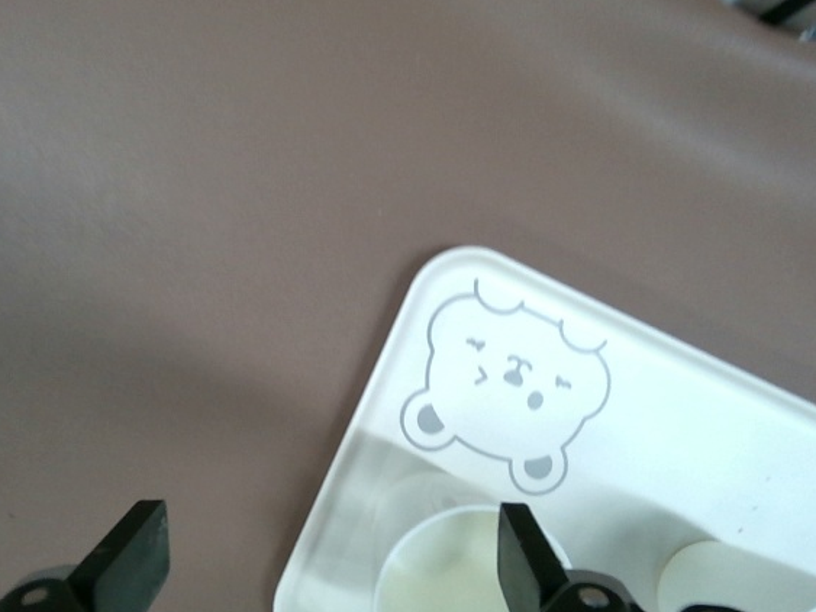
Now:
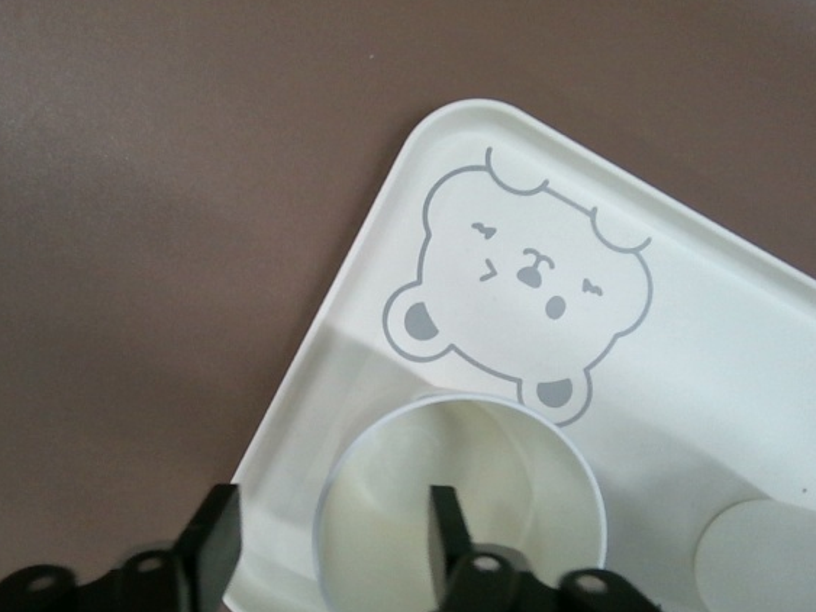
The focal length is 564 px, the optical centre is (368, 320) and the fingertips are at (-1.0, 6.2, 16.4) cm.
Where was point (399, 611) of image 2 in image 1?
out of view
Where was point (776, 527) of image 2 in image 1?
[716, 564]
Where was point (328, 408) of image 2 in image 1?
[361, 493]
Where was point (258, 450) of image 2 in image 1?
[309, 531]
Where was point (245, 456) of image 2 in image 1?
[301, 536]
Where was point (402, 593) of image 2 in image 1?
out of view
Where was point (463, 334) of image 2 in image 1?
[463, 426]
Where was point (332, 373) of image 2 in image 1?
[363, 466]
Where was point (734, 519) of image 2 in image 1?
[686, 559]
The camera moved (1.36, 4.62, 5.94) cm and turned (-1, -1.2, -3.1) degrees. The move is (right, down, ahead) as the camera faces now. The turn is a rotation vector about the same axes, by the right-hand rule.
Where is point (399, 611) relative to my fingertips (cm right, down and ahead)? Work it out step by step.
Same point in image 1: out of view, so can't triangulate
Estimated depth ≈ 17.7 cm
Right of the camera = (x − centre x) × depth / focal length = (399 − 368) × 17.7 / 564 = 1.0 cm
Down from the camera = (y − centre y) × depth / focal length = (611 − 320) × 17.7 / 564 = 9.1 cm
From the fingertips = (right, down, depth) − fingertips = (1.0, 9.1, 17.7) − (-1.0, 6.2, 16.4) = (2.0, 2.9, 1.3) cm
Is that point where the fingertips would close? no
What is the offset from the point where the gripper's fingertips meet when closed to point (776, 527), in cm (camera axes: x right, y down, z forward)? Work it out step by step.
Same point in image 1: (716, 564)
Lens distortion: small
With the camera's turn undone = (716, 564) rotated by (1, 1.2, 3.1) degrees = (716, 574)
Parallax in x = 716 − 776 = -60 px
Pixels from centre = 716 − 368 = 348 px
Depth = (focal length × move right − pixels from centre × move ahead) / parallax = (564 × 1.36 − 348 × 5.94) / (-60) = (767.04 − 2067.12) / (-60) = -1300.08 / (-60) = 21.7 cm
Right of the camera ≈ 15.9 cm
Down from the camera ≈ 8.0 cm
From the fingertips = (right, down, depth) − fingertips = (15.9, 8.0, 21.7) − (-1.0, 6.2, 16.4) = (16.9, 1.8, 5.3) cm
Is that point where the fingertips would close? no
